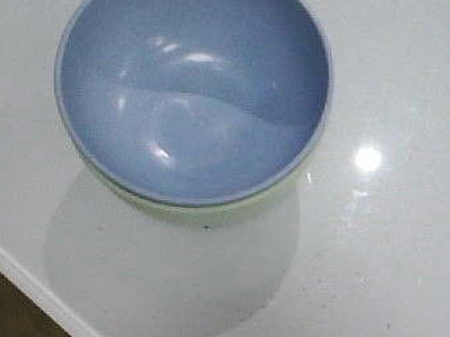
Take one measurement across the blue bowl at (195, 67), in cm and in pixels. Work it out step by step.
True size ≈ 13.4 cm
Opposite edges: (55, 80), (329, 80)
Size in pixels = 329 - 55 = 274 px
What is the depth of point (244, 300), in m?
0.35
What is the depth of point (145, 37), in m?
0.36
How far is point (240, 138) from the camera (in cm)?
36.9
